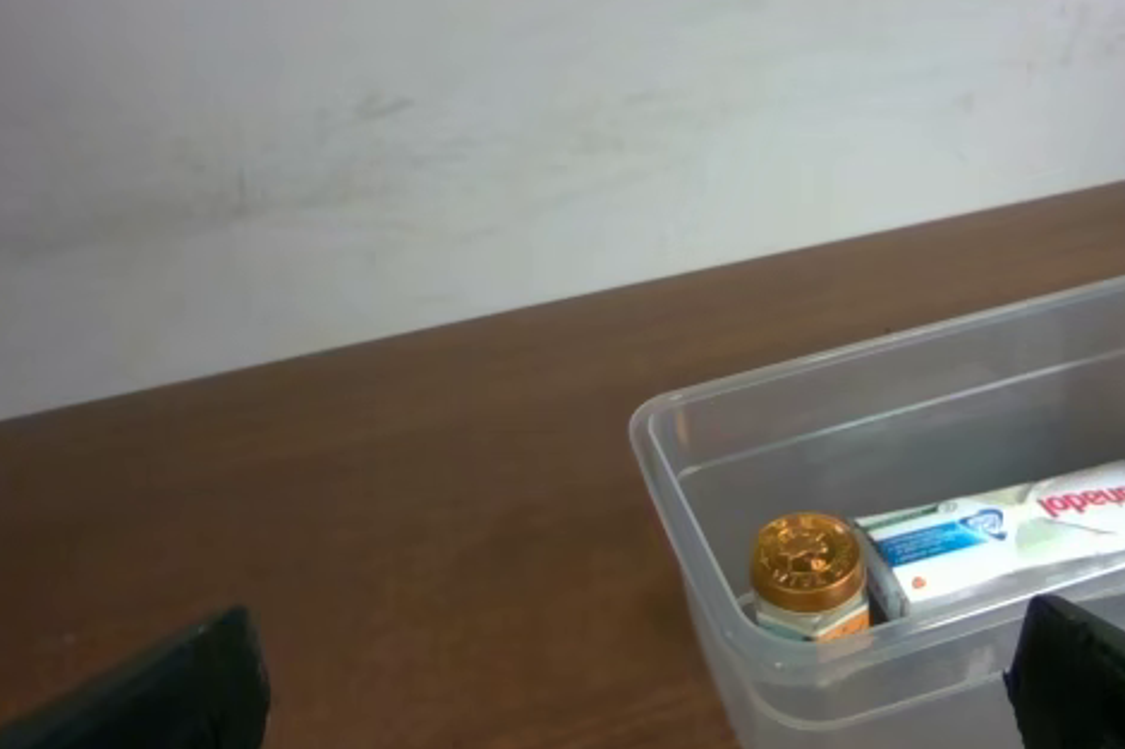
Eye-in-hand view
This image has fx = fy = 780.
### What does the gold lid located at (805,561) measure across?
0.037 meters.

